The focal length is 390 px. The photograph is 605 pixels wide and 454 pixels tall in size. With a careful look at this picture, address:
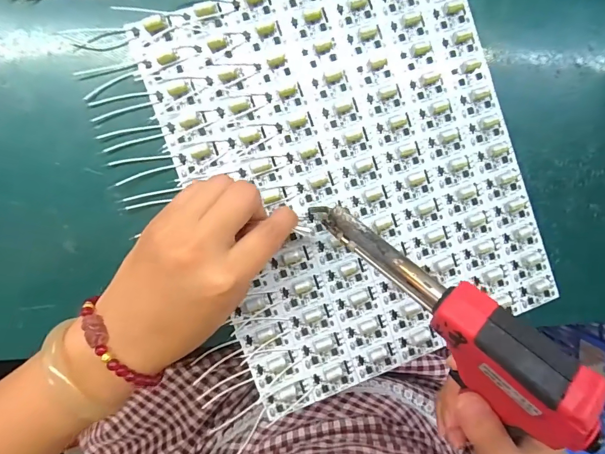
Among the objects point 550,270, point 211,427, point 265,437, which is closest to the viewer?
point 550,270

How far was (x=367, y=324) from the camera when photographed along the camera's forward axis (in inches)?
11.11

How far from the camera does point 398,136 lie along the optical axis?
11.10 inches

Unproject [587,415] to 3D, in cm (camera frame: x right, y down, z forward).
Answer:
(12.5, 8.2, 16.3)

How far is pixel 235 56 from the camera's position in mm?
270

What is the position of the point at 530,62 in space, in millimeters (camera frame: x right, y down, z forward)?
(182, -131, 290)

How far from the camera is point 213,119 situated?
0.894ft

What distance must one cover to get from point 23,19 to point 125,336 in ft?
0.716

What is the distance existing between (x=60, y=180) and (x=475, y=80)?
1.004 ft

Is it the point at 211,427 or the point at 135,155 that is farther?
the point at 211,427

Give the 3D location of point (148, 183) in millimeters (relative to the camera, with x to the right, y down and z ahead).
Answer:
(-105, -31, 272)

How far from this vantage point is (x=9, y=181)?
0.887 feet

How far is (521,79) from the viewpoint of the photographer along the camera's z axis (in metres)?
0.291

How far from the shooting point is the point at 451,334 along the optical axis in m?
0.199

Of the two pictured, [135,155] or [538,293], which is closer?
[135,155]

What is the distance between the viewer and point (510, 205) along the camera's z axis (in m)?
0.291

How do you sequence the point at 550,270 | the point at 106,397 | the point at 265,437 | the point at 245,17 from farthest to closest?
the point at 265,437 > the point at 550,270 > the point at 245,17 > the point at 106,397

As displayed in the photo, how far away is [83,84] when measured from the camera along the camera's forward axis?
0.266 metres

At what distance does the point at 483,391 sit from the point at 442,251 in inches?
4.13

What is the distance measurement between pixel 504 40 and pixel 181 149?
261 mm

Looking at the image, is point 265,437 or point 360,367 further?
point 265,437

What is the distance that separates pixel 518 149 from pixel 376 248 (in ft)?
0.527

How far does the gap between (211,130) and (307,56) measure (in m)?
0.087
